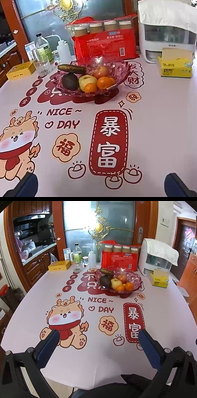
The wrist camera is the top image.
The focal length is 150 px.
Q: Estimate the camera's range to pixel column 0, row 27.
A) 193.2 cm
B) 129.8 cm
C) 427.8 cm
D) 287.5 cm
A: A
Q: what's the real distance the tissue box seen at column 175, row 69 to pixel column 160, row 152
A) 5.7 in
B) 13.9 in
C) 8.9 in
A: B
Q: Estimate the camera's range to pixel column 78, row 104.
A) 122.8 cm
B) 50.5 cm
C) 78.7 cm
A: B
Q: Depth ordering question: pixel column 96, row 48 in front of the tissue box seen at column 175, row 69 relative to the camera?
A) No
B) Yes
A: A
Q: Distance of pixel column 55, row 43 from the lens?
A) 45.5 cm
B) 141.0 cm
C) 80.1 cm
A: C
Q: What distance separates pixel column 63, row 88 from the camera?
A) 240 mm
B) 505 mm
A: B
